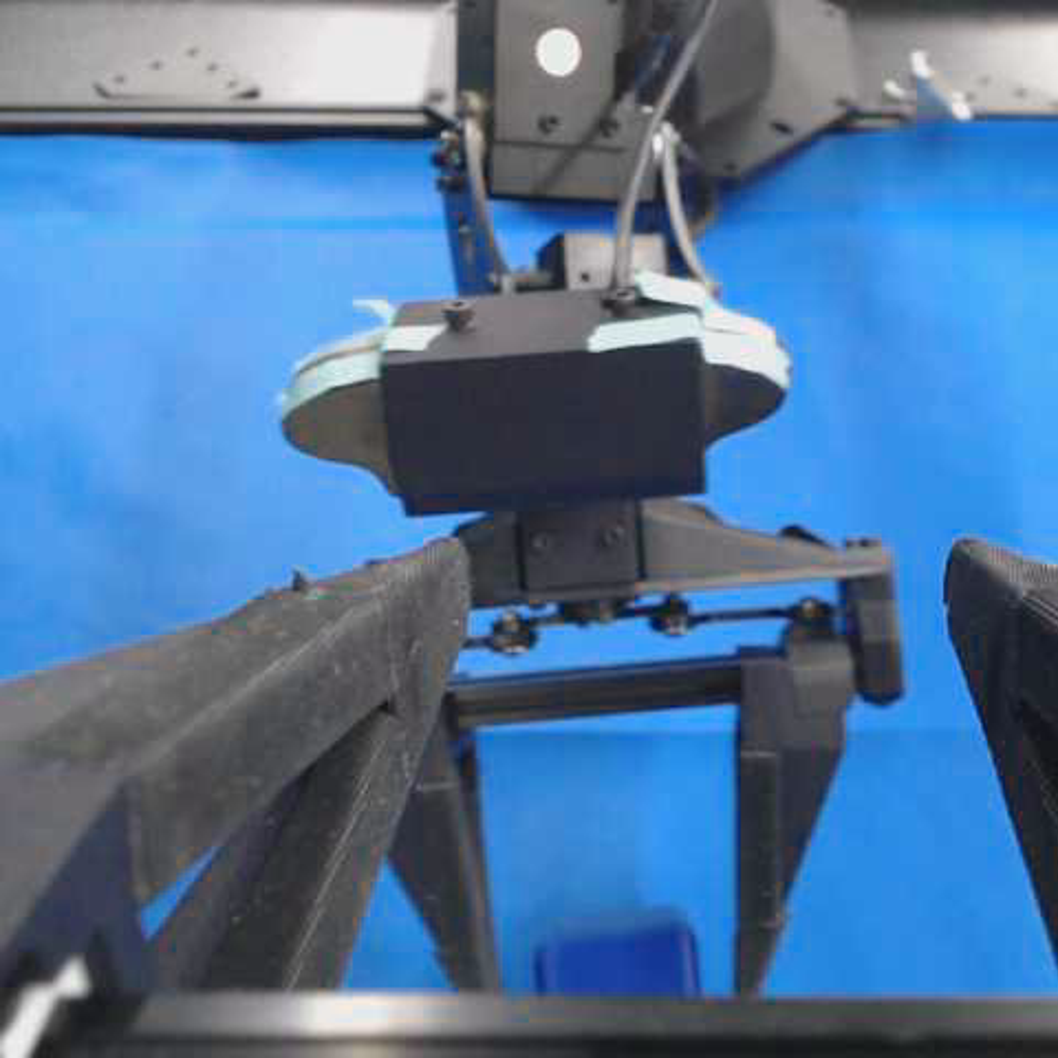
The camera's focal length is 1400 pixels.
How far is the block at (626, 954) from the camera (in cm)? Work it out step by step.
Physical size ≈ 4.1 cm
Edges: (534, 954), (697, 954)
Size in pixels = 697 − 534 = 163 px
Depth = focal length × physical size ÷ size in pixels = 1400 × 4.1 ÷ 163 = 35.2 cm
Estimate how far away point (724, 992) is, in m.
0.392
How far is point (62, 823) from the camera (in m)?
0.090
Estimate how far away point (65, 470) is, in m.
0.517
